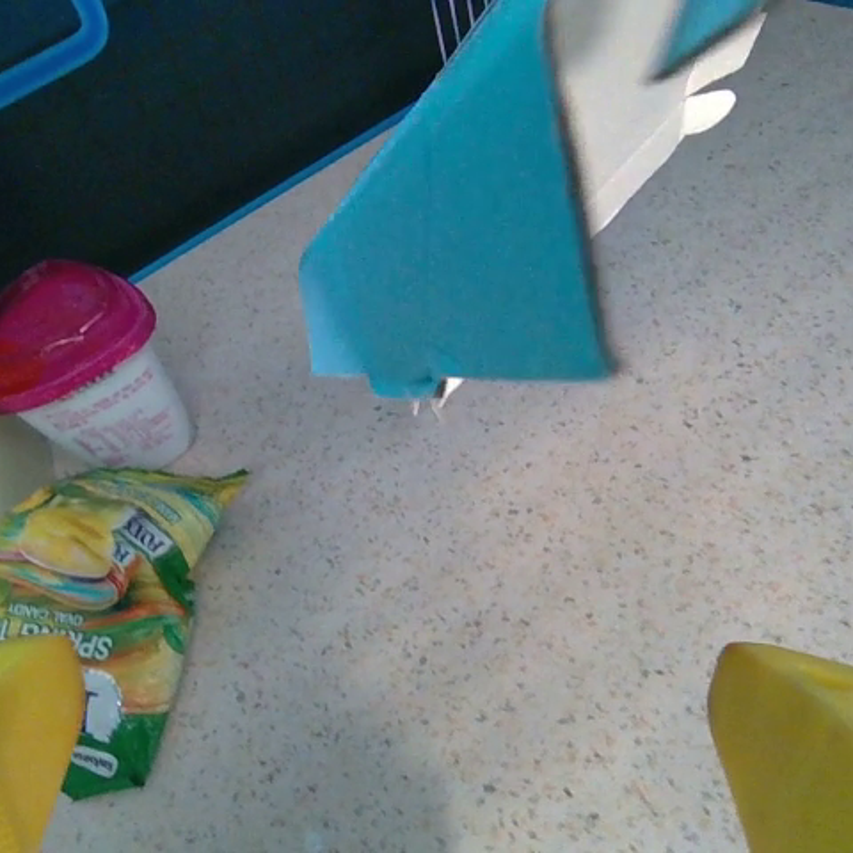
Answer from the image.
Along the gripper's pointing direction, the snack packet seen at column 93, row 558 lies ahead of the fingertips by 190 mm.
To center on the snack packet seen at column 93, row 558, the arm must translate left.
